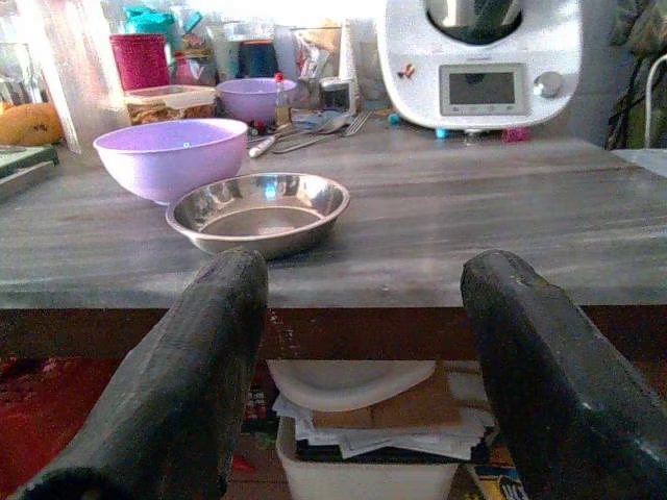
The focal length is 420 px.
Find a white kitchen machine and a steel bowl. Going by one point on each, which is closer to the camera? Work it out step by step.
White kitchen machine: pixel (469, 65), depth: about 62.6 cm
Steel bowl: pixel (276, 214), depth: about 36.1 cm
Depths: 36.1 < 62.6
Closer to the camera: steel bowl
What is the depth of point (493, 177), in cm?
45.9
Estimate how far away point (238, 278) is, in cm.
8.3
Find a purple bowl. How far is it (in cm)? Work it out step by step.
Position in the image: (158, 160)
Opposite edges: (108, 172), (244, 148)
Size in the image = sqrt((244 - 108)^2 + (172 - 148)^2) = 138 px
True size: about 12.6 cm
Distance = focal length * true size / size in the image = 420 * 12.6 / 138 = 38.3 cm
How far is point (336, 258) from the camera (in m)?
0.309
